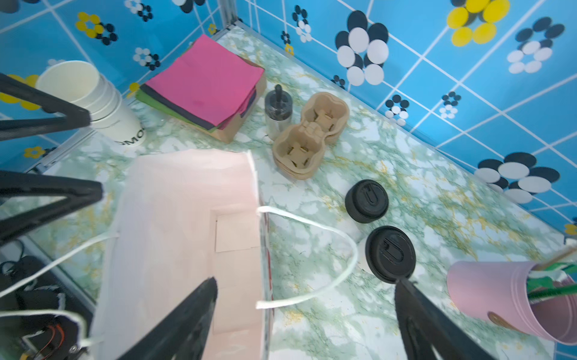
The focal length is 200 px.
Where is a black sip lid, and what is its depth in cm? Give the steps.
Location: (367, 198)
Edges: (348, 213), (384, 189)
Apparent size = √((384 − 348)² + (213 − 189)²) = 43 px
True size ≈ 9.3 cm
Depth = focal length × true size / apparent size = 200 × 9.3 / 43 = 43.3 cm
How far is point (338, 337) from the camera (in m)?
0.390
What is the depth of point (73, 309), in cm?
35.8
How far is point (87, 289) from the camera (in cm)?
37.2
